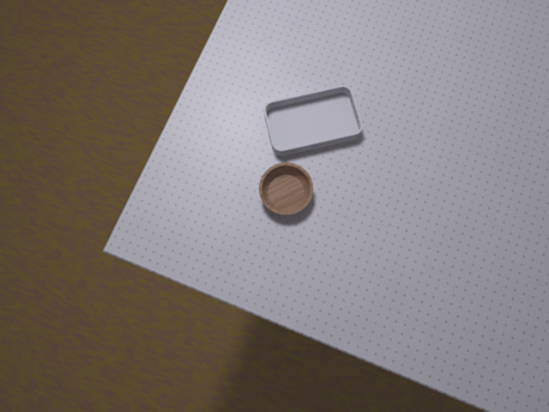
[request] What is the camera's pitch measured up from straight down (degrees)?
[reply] 14 degrees.
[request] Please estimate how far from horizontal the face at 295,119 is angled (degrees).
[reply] 0 degrees.
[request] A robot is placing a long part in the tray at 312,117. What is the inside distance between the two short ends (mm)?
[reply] 119 millimeters.
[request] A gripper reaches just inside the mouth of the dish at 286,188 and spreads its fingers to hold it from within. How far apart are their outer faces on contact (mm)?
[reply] 62 millimeters.
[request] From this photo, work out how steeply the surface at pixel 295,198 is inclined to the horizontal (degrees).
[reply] 1 degree.
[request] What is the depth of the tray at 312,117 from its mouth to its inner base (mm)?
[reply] 16 millimeters.
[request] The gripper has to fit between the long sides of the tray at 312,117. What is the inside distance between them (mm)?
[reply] 70 millimeters.
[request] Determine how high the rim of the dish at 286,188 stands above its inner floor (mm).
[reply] 17 millimeters.
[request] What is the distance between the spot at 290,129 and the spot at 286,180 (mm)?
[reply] 74 millimeters.
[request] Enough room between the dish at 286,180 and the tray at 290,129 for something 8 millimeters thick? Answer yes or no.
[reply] Yes.
